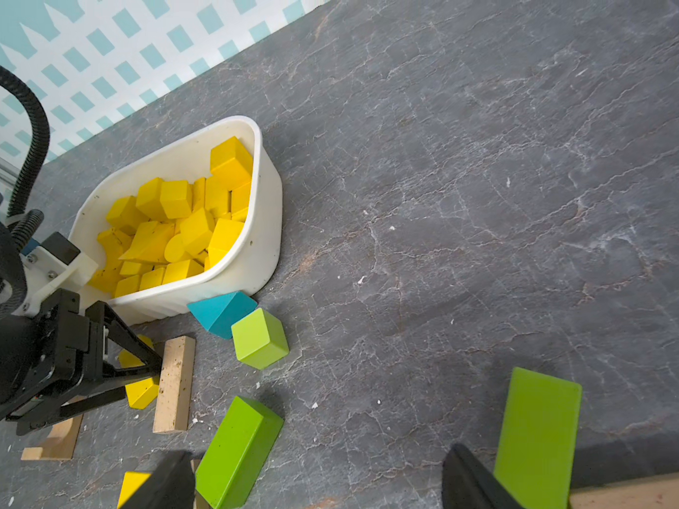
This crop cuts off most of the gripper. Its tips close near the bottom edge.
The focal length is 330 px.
[INFO] offset to the yellow block at column 230, row 159, gripper frame: left: 79 millimeters / up: 49 millimeters / forward: 261 millimeters
[INFO] end effector lateral offset to the raw tan plank at column 171, row 418: left: 118 millimeters
[INFO] the green block at column 543, row 404 range from camera: 162 millimeters
[INFO] fingers to the raw tan plank at column 171, row 418 forward along the gripper's pointing direction: 135 millimeters
[INFO] the green block at column 543, row 404 L/R of the gripper: right
